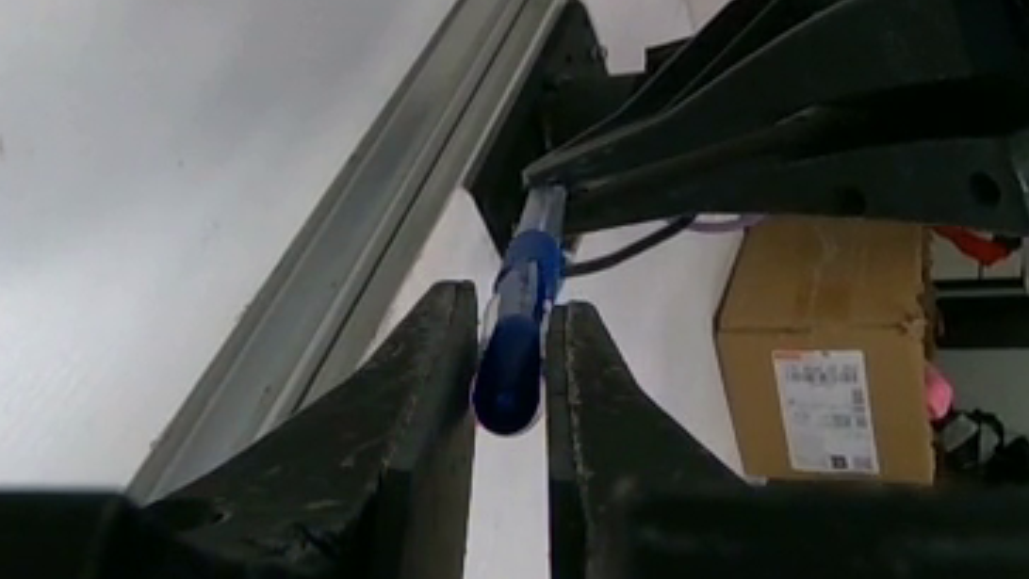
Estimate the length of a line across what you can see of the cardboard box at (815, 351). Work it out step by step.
Real size ≈ 17.0 cm
Endpoints: (719, 351), (925, 351)
Size in pixels = 925 - 719 = 206 px
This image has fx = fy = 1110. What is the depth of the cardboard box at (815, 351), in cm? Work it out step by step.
Depth = focal length × real size / size in pixels = 1110 × 17.0 / 206 = 91.6 cm
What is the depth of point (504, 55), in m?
0.633
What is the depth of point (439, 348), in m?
0.117
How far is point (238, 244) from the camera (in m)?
0.413
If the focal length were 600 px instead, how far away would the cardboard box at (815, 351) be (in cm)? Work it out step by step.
Depth = focal length × real size / size in pixels = 600 × 17.0 / 206 = 49.5 cm
